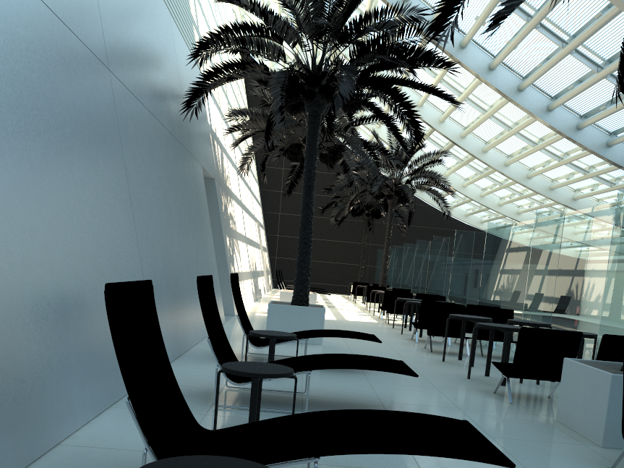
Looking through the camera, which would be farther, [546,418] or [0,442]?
[546,418]

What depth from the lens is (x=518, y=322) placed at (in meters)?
9.88

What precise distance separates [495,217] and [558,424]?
28.2 meters

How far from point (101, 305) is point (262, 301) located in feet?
56.2

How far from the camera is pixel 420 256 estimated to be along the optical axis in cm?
2229

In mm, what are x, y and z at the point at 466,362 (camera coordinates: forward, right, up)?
(10135, 2536, -2097)

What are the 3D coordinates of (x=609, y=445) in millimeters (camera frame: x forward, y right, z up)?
(5159, 2561, -1802)

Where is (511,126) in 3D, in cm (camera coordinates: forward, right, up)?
(2075, 633, 333)

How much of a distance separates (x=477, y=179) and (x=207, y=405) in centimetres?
2368

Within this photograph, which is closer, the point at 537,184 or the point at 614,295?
the point at 614,295

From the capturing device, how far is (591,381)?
5527 millimetres

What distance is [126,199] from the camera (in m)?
6.94

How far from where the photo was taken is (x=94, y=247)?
18.2 feet

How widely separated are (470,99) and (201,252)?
12.5 meters

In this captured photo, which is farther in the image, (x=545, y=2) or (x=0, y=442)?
(x=545, y=2)

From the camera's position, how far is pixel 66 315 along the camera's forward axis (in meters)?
4.61

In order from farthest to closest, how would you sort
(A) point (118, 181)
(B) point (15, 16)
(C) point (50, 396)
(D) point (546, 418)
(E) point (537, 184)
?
(E) point (537, 184)
(A) point (118, 181)
(D) point (546, 418)
(B) point (15, 16)
(C) point (50, 396)

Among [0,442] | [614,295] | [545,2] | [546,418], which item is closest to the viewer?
[0,442]

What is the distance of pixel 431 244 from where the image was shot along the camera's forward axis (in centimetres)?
2219

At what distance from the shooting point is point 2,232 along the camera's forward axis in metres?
3.88

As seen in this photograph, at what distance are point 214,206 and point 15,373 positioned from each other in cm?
1178

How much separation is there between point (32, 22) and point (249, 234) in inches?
744

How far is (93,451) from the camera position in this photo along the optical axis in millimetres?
3961
